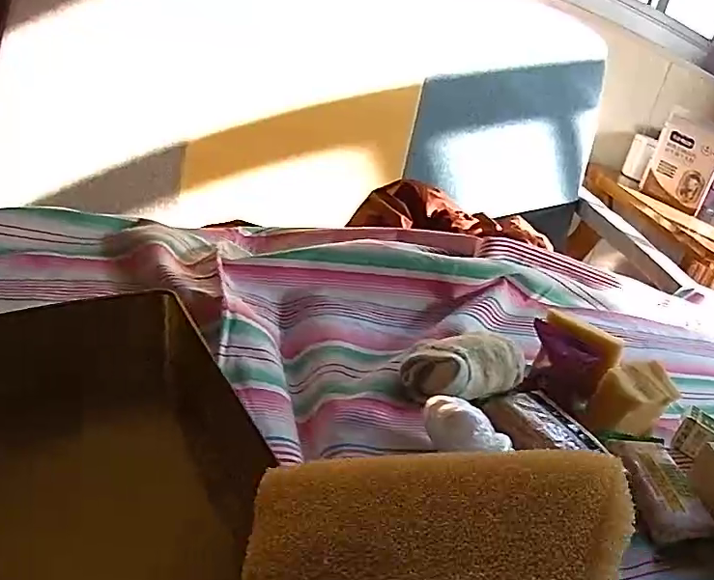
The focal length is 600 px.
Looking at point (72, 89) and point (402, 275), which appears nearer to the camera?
point (402, 275)

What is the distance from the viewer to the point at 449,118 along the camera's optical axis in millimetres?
1036

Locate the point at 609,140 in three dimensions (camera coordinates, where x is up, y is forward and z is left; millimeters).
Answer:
(427, 1448, -644)

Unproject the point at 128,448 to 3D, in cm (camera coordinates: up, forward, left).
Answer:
(-8.0, 29.9, 12.6)

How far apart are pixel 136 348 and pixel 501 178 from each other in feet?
2.895

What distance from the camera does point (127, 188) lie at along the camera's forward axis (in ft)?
3.155

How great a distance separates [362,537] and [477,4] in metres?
1.087

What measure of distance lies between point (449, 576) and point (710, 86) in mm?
1769

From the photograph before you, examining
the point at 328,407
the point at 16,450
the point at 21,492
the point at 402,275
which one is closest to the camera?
the point at 21,492

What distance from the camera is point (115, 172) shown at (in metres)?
0.950

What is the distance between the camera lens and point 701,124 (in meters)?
1.191

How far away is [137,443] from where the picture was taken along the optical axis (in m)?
0.303

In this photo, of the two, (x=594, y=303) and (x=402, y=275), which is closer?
(x=402, y=275)

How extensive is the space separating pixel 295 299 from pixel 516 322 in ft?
0.667

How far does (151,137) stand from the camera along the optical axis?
3.107 ft

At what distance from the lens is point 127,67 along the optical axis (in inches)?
35.69

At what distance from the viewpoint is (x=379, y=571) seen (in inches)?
3.94
